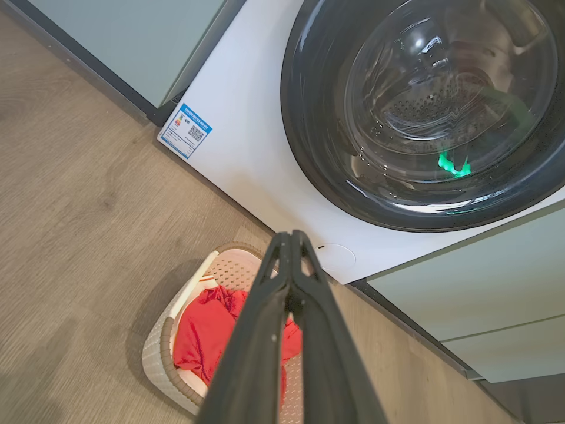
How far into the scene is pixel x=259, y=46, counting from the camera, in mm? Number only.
436
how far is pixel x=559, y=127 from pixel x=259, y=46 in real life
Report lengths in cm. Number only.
46.3
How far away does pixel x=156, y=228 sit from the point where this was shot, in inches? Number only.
22.1
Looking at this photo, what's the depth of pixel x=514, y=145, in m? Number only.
0.437
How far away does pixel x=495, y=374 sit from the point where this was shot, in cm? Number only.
106.9
